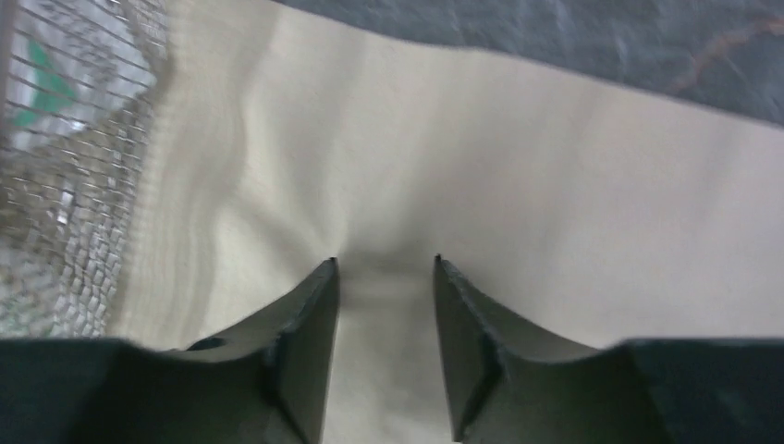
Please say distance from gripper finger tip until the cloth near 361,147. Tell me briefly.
Around 46mm, I'd say.

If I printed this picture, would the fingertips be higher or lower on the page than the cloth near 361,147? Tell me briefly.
The fingertips are lower in the picture.

